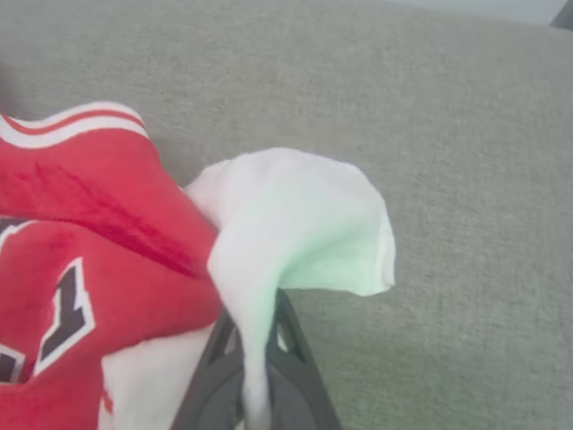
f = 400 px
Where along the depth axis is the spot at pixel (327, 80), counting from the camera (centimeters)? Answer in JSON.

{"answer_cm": 24.5}

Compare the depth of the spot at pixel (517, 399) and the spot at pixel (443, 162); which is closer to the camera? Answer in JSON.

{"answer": "spot at pixel (517, 399)"}

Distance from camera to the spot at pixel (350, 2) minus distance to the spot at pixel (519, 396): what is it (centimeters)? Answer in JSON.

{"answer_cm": 11.2}

